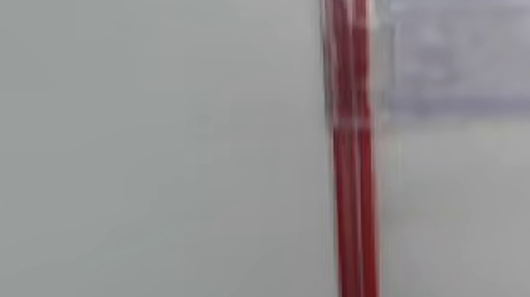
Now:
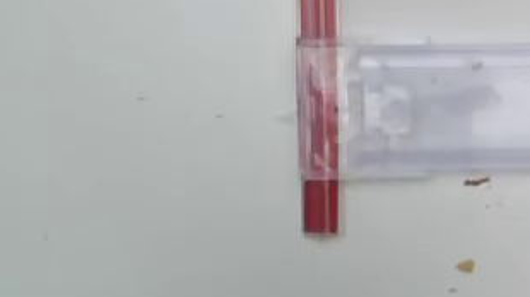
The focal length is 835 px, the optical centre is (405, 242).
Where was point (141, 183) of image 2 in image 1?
out of view
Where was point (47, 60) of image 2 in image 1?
out of view
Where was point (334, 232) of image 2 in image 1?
out of view
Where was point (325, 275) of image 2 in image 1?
out of view
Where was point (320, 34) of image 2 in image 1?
out of view
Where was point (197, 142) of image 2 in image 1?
out of view
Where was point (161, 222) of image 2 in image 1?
out of view
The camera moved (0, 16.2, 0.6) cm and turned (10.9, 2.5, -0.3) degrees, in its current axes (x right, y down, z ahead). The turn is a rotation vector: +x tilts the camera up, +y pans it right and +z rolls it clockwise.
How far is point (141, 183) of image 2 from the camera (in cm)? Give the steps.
Same point in image 1: out of view, so can't triangulate
Depth ≈ 24.2 cm
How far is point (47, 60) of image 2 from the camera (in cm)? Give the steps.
Same point in image 1: out of view, so can't triangulate
Depth ≈ 23.7 cm
